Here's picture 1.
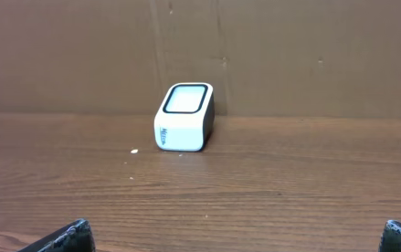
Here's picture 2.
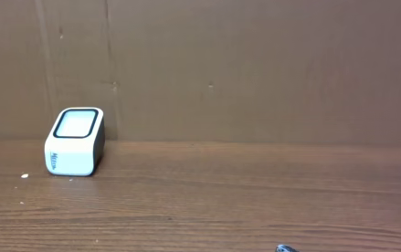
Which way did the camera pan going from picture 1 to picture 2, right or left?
right
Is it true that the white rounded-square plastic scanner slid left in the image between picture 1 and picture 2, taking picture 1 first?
yes
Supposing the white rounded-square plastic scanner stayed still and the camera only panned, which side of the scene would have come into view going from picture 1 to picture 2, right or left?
right
